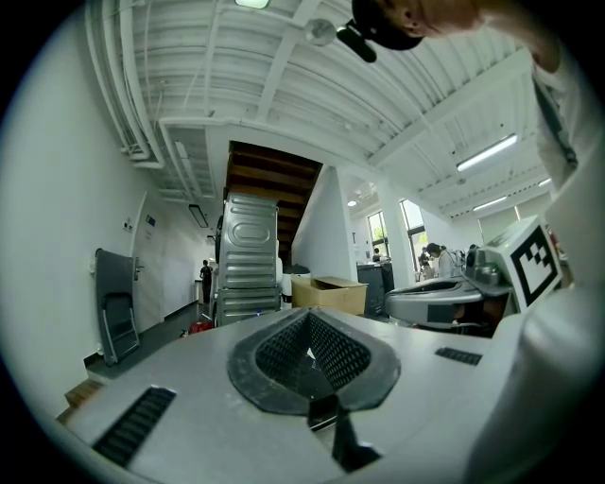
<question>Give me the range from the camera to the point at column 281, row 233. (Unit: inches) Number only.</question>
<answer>103</answer>
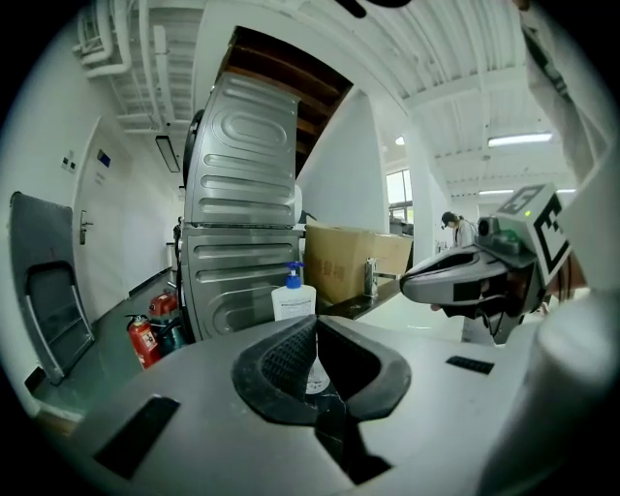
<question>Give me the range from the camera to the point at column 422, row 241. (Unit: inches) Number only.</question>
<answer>58</answer>
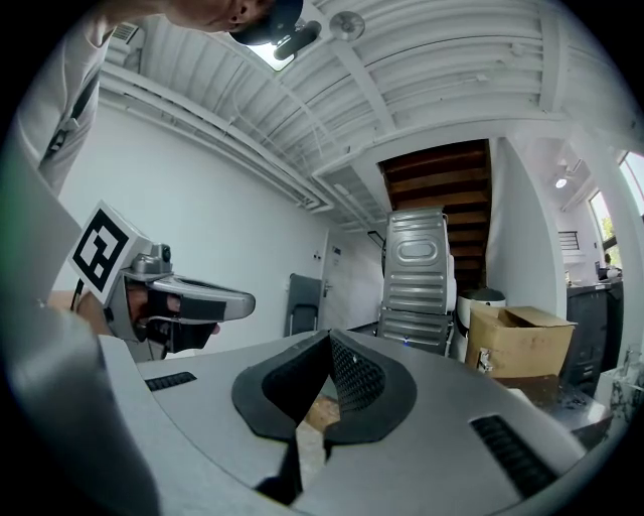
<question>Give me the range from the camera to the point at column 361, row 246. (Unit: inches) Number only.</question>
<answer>155</answer>
